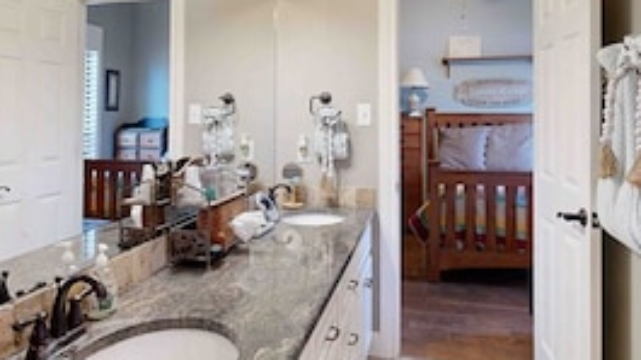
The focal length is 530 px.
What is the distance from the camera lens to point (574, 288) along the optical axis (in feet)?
7.18

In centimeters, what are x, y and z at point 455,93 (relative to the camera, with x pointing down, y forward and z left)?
(-94, 550, -138)

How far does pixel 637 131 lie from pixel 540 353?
1417 millimetres

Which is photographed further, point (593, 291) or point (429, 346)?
point (429, 346)

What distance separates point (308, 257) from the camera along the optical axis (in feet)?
6.14

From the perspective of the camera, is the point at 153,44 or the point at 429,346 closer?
the point at 153,44

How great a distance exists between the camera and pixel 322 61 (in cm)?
288

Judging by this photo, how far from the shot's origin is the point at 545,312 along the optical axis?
2544mm

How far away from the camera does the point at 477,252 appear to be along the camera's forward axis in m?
4.07

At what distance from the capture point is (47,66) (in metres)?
1.30

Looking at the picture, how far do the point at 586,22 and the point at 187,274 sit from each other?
65.8 inches

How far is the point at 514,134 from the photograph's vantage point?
13.8ft

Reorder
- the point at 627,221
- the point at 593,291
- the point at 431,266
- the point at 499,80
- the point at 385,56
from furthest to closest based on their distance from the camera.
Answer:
the point at 499,80 > the point at 431,266 > the point at 385,56 > the point at 593,291 > the point at 627,221

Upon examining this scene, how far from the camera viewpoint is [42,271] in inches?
49.1

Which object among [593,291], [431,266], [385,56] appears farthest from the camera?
[431,266]

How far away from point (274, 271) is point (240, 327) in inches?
17.4

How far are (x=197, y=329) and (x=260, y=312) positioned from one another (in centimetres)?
16

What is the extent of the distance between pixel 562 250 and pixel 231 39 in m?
1.71

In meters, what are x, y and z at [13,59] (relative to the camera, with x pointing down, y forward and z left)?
(-0.28, 1.16, 0.71)

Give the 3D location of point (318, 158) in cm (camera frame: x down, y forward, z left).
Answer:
(-14, 293, 3)

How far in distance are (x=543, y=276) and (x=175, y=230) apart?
5.71 ft

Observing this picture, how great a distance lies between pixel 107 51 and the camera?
1579mm

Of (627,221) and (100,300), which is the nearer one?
(100,300)
